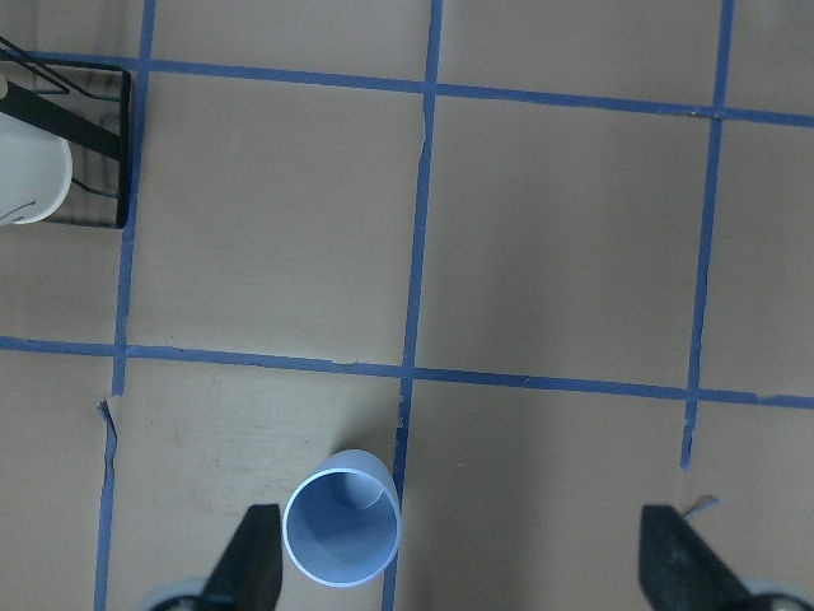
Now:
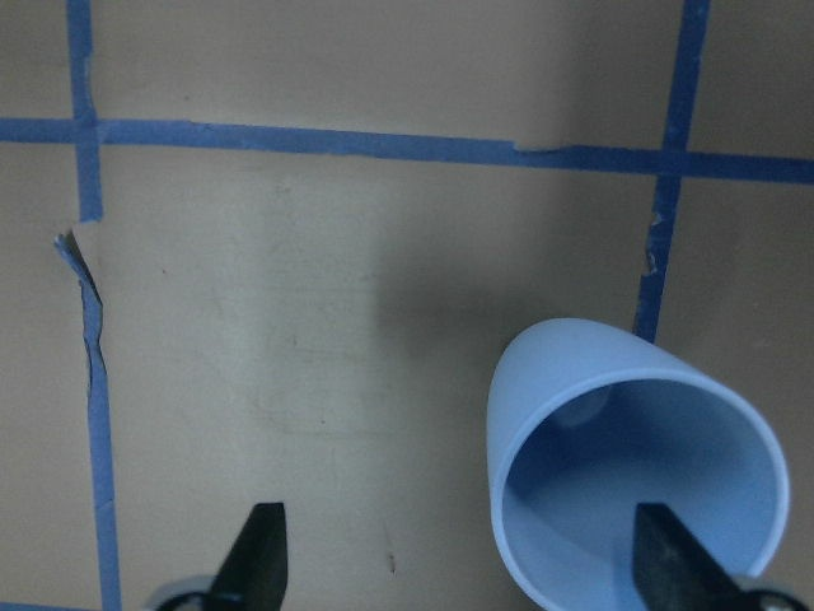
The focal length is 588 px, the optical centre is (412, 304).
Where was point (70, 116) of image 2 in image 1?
[113, 343]
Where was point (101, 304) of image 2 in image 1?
[116, 439]
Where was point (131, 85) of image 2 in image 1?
[145, 330]
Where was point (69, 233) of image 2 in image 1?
[105, 401]
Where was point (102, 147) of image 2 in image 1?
[127, 358]
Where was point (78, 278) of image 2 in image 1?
[106, 424]
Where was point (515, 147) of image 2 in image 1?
[333, 362]
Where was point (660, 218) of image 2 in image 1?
[403, 399]
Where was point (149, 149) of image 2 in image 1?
[151, 360]
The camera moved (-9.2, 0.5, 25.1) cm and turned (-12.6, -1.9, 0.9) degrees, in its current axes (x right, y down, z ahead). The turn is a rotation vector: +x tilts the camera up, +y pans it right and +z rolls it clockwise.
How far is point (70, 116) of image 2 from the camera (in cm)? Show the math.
Match in image 1: (113, 343)
Lens distortion: small
Without the rotation = (113, 343) rotated by (12.6, 1.9, -0.9) degrees = (134, 218)
Shift in y = 218 - 116 = 102 px
Pixels from centre = 218 - 304 = -86 px
Depth = (focal length · move down - pixels from centre · move ahead) / shift = (588 · 0.5 - (-86) · 25.1) / 102 = (294 - (-2158.6)) / 102 = 2452.6 / 102 = 24.0 cm
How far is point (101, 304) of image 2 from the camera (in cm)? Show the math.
Match in image 1: (116, 439)
Lens distortion: small
Without the rotation = (116, 439) rotated by (12.6, 1.9, -0.9) degrees = (148, 311)
Shift in x = 148 - 101 = 47 px
Pixels from centre = 148 - 412 = -264 px
Depth = (focal length · move right - pixels from centre · move ahead) / shift = (588 · (-9.2) - (-264) · 25.1) / 47 = (-5409.6 - (-6626.4)) / 47 = 1216.8 / 47 = 25.9 cm
